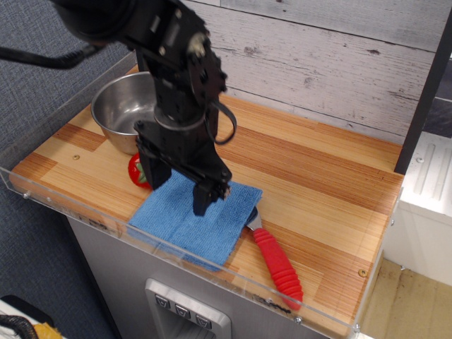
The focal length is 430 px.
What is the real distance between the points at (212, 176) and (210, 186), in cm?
1.3
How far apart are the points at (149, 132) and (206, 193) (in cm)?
7.5
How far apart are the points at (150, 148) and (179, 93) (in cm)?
9.6
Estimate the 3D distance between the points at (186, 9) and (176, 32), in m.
0.014
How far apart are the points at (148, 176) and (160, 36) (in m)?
0.181
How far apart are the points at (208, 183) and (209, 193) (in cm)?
0.9
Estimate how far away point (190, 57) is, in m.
0.271
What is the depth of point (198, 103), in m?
0.310
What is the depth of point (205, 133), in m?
0.358
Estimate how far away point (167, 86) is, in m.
0.304
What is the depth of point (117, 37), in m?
0.206
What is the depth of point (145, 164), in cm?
39.3
